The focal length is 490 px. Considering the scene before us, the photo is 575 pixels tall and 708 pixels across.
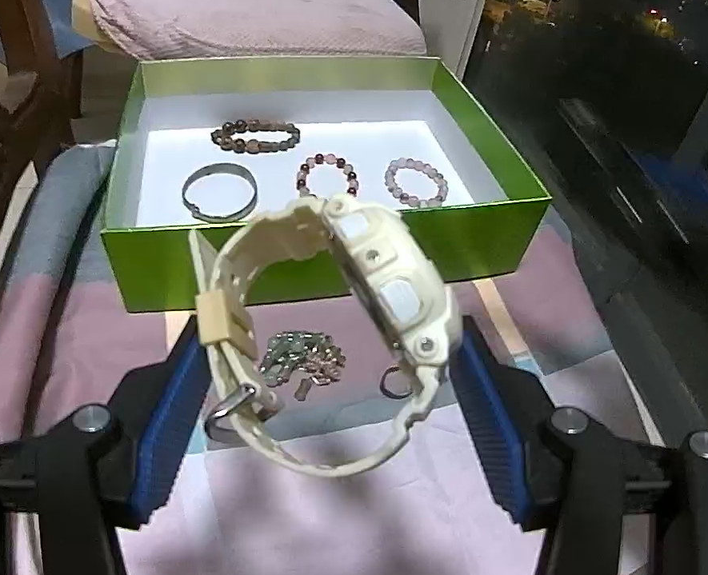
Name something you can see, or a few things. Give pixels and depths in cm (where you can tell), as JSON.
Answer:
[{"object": "pink striped cloth", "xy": [329, 553], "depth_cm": 21.9}, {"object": "chunky cream plastic wristwatch", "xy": [329, 321], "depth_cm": 30.9}, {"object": "green cardboard box", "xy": [320, 263]}]

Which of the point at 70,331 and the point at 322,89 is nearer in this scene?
the point at 70,331

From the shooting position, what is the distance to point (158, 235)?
24.1 cm

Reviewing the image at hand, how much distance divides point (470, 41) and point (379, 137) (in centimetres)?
99.4

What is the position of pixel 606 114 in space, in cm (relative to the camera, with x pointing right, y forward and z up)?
(52.8, 87.5, 33.3)

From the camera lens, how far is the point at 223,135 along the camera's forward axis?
0.40m

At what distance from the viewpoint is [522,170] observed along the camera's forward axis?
1.062 ft

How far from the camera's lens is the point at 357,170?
0.40m

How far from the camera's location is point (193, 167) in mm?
379

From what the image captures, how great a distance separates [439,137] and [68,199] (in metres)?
0.32

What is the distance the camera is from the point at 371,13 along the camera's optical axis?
474mm

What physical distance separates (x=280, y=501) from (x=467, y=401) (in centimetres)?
16.3

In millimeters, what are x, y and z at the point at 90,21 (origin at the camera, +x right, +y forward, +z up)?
(-276, 402, 267)

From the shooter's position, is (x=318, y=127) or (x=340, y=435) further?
(x=318, y=127)

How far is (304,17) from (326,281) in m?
0.29

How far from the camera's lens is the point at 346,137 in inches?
17.01

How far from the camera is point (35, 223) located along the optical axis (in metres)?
0.27

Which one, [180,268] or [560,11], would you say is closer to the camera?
[180,268]
